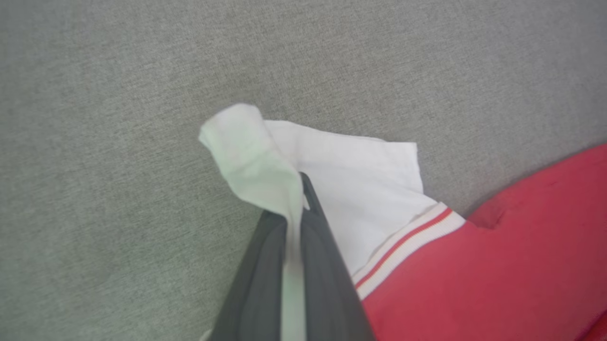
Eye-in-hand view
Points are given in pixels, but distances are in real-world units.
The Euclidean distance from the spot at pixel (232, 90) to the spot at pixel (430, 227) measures 0.157 m.
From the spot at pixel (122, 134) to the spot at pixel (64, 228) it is 0.061 m.
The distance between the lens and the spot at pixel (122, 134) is 0.134 m.
